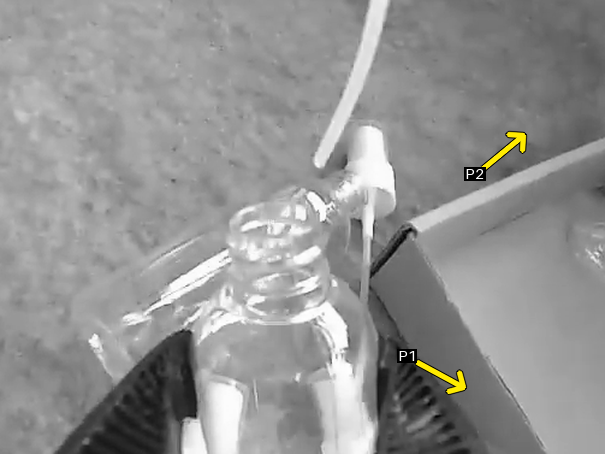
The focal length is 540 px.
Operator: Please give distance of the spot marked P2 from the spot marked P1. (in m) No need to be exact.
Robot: 0.16 meters
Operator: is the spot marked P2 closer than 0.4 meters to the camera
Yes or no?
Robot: yes
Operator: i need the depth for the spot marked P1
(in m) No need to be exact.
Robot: 0.18 meters
